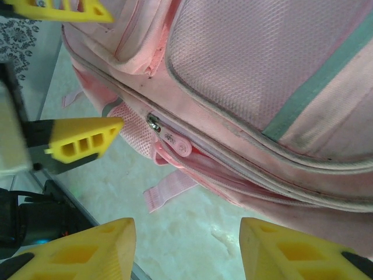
lens-to-loose strap at (169, 190) distance	255 millimetres
depth reading for pixel (258, 81)	119 millimetres
depth to pixel (181, 253)	231 millimetres
shallower of pixel (16, 165) and pixel (290, 153)	pixel (290, 153)
deeper object, pixel (362, 147) vs pixel (23, 45)	pixel (23, 45)
lens-to-pixel (253, 95) distance	120 millimetres
true distance the loose strap at (169, 190) to pixel (16, 165)	148 millimetres
